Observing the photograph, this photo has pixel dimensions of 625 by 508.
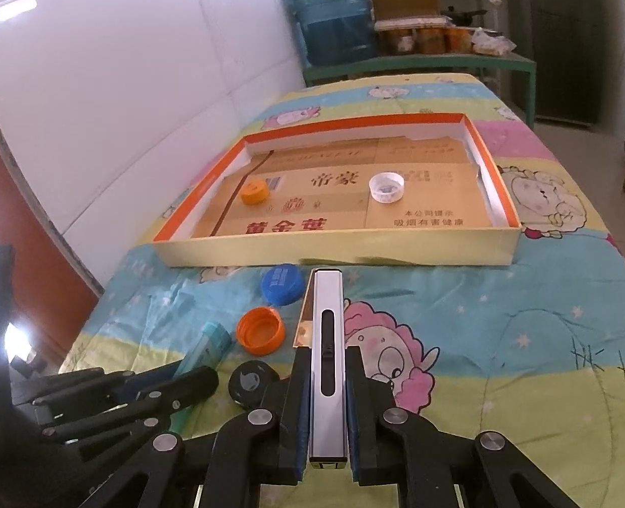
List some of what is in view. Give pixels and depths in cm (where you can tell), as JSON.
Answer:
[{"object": "water jug", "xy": [334, 13]}, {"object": "narrow white box", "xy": [329, 333], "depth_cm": 11.1}]

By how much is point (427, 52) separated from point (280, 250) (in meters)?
1.024

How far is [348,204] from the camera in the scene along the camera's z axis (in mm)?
275

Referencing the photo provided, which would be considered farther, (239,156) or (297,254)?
(239,156)

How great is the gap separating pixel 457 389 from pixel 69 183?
1.288 feet

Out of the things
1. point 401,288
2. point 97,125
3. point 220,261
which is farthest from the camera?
point 97,125

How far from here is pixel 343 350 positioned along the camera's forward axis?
0.106 meters

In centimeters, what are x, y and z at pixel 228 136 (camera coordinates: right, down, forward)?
(-16.2, -22.7, 55.5)

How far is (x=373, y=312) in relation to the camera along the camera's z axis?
0.188m

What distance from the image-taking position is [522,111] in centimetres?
161.9

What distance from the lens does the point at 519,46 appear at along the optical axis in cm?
131.6

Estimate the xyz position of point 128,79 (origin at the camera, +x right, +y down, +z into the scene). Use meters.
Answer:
(-0.250, -0.238, 0.318)

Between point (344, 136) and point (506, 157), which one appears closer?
point (506, 157)

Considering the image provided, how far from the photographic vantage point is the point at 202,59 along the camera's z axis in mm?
462

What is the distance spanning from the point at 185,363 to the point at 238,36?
0.687 meters

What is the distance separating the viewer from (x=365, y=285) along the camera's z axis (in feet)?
0.669

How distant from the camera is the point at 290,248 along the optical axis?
0.222m

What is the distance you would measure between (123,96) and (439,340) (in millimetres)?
442
